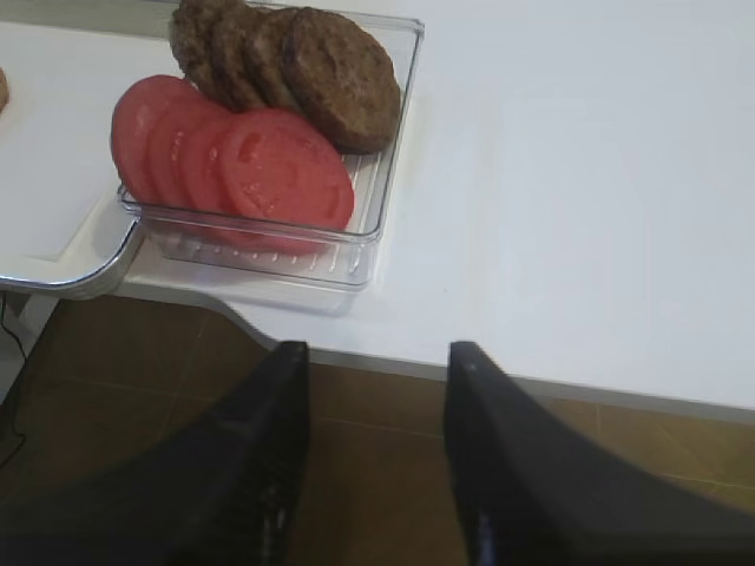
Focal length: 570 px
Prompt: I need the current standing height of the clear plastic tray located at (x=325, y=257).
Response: 0.051 m

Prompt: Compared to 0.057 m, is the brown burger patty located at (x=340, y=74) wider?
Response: yes

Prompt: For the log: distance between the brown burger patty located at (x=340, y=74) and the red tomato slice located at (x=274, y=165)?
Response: 0.079 m

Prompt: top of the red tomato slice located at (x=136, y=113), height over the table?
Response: 0.071 m

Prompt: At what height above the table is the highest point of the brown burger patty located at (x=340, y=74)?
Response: 0.066 m

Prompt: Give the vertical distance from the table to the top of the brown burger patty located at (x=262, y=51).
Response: 0.065 m

